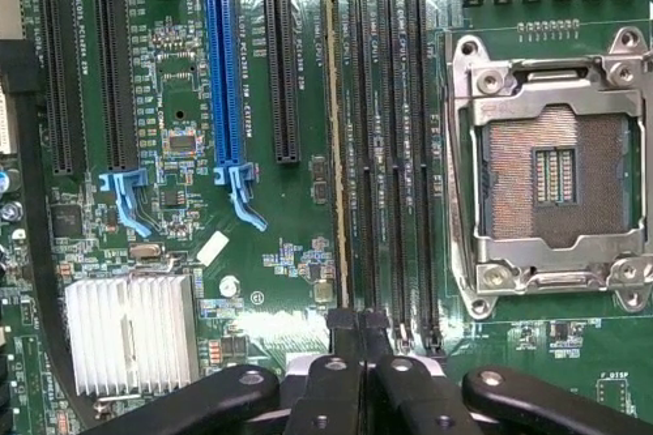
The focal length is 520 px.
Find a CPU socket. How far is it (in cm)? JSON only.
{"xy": [554, 139], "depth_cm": 18.3}
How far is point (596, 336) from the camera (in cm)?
19.0
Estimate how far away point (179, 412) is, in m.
0.087
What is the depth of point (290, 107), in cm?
18.5
